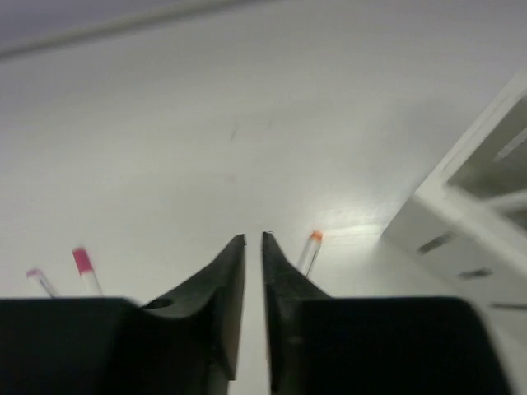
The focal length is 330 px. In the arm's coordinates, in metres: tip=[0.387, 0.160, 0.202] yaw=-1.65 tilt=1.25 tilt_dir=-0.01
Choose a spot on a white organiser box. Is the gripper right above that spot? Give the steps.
White organiser box: at (462, 225)
Going straight down, the gripper lands at: (298, 285)
Error right in the picture ≈ 0.106 m
Error up in the picture ≈ 0.014 m
Picture right, in the arm's axes = (cos(yaw), sin(yaw)) = (cos(-1.65), sin(-1.65)) = (-0.079, -0.997)
Picture up, in the arm's axes = (-sin(yaw), cos(yaw)) = (0.997, -0.079)
Move = error right × picture right + error up × picture up = 0.106 × (-0.079, -0.997) + 0.014 × (0.997, -0.079) = (0.006, -0.107) m
Goal = tip + move = (0.387, 0.160) + (0.006, -0.107) = (0.393, 0.053) m
Length of the move = √(0.006² + (-0.107)²) = 0.107 m
Lined up (within 0.02 m)? 0.107 ≥ 0.02, so no
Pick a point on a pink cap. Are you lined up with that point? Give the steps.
Pink cap: at (83, 262)
Going straight down, the gripper lands at: (298, 285)
Error right in the picture ≈ -0.235 m
Error up in the picture ≈ 0.029 m
Picture right, in the arm's axes = (cos(yaw), sin(yaw)) = (cos(-1.65), sin(-1.65)) = (-0.079, -0.997)
Picture up, in the arm's axes = (-sin(yaw), cos(yaw)) = (0.997, -0.079)
Move = error right × picture right + error up × picture up = -0.235 × (-0.079, -0.997) + 0.029 × (0.997, -0.079) = (0.047, 0.232) m
Goal = tip + move = (0.387, 0.160) + (0.047, 0.232) = (0.434, 0.392) m
Length of the move = √(0.047² + 0.232²) = 0.237 m
Lined up (within 0.02 m)? 0.237 ≥ 0.02, so no
